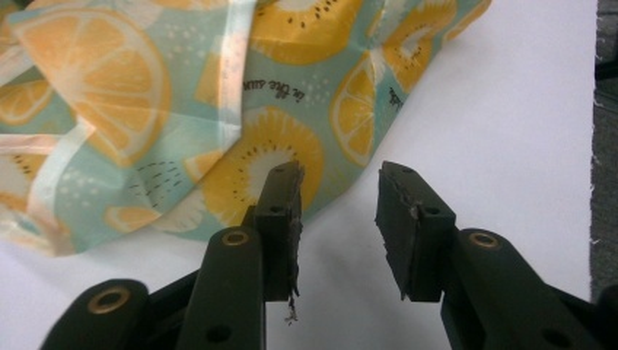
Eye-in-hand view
<question>Report the depth value at the bag at pixel 241,139. Answer in a sentence.</question>
<answer>It's roughly 11 cm from the lens.</answer>
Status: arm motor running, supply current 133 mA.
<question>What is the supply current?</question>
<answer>The supply current is 133 mA.</answer>
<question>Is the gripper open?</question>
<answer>Yes, there is a gap between its two jaws.</answer>
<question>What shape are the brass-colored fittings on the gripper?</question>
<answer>They are round.</answer>
<question>Estimate the camera's range to the spot at pixel 311,283. Answer in a sentence.</question>
<answer>I'd say 12 cm.</answer>
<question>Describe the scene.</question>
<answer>A black two-jaw gripper is held over a white surface. Beyond it lies a teal fabric item, which looks like a bag, printed with yellow and orange fruit slices. A strip of dark gray shows along the right edge.</answer>
